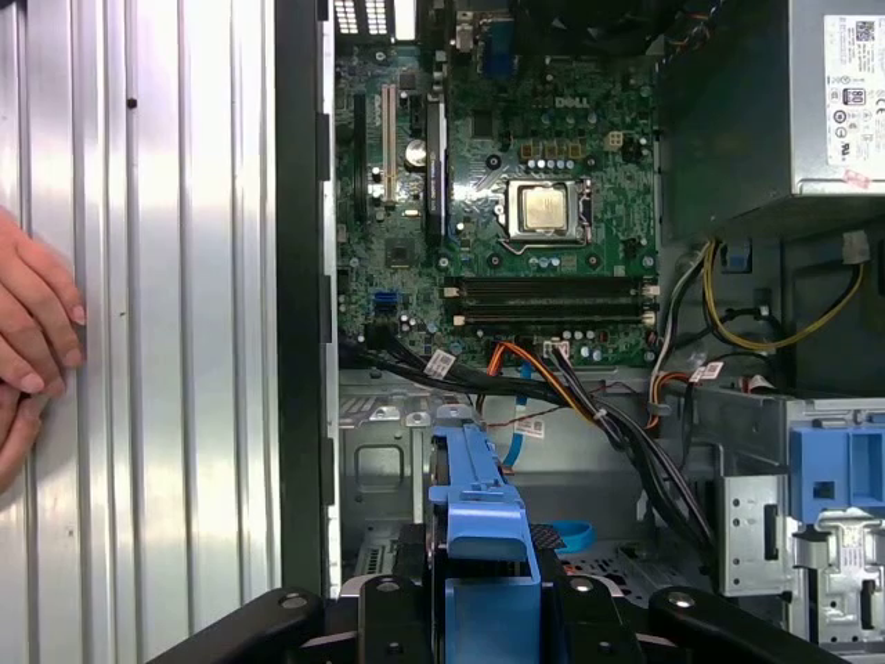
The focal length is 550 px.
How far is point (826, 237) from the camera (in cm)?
38.3
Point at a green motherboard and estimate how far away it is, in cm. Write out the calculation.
Pixel: (548, 173)
Edge pixels: (497, 74), (497, 338)
Size in the image = 338 - 74 = 264 px
Real size ≈ 20.2 cm
Depth = focal length · real size / size in the image = 550 · 20.2 / 264 = 42.1 cm
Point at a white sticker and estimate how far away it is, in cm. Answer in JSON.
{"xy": [852, 38], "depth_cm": 28.2}
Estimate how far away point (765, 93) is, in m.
0.300
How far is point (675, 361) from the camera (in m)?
0.429
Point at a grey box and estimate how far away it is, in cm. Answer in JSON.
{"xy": [748, 172], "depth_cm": 31.6}
